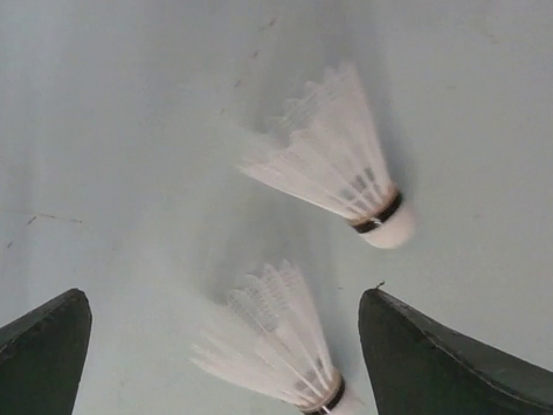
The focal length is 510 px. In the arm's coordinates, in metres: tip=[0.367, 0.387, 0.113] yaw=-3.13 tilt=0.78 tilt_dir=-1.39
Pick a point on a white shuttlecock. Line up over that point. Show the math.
White shuttlecock: at (359, 187)
Going straight down, the gripper lands at: (259, 252)
Error right in the image ≈ 0.045 m
Error up in the image ≈ 0.031 m
Image right, in the arm's axes = (cos(yaw), sin(yaw)) = (cos(-3.13), sin(-3.13)) = (-1.000, -0.012)
Image up, in the arm's axes = (-sin(yaw), cos(yaw)) = (0.012, -1.000)
Move = error right × image right + error up × image up = 0.045 × (-1.000, -0.012) + 0.031 × (0.012, -1.000) = (-0.045, -0.032) m
Goal = tip + move = (0.367, 0.387) + (-0.045, -0.032) = (0.322, 0.355) m
Length of the move = √((-0.045)² + (-0.032)²) = 0.055 m
Lined up to begin with (within 0.02 m)? 0.055 ≥ 0.02, so no
